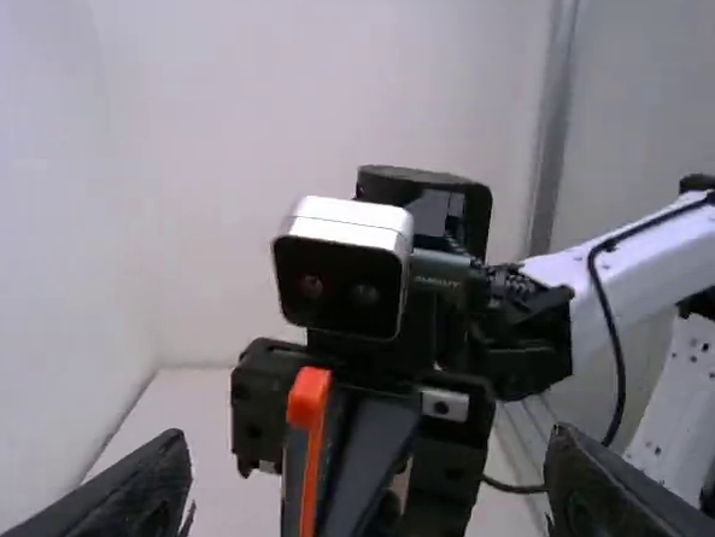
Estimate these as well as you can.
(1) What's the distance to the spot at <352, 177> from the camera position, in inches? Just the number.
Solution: 34.6
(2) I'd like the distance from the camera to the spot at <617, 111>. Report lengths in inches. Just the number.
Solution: 29.4
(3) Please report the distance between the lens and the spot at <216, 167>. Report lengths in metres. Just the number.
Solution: 0.869
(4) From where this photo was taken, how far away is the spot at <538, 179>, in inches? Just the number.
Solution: 34.1
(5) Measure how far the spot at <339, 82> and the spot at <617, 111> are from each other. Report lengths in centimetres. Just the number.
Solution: 46.1
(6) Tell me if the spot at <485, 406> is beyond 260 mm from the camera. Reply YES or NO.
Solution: NO.
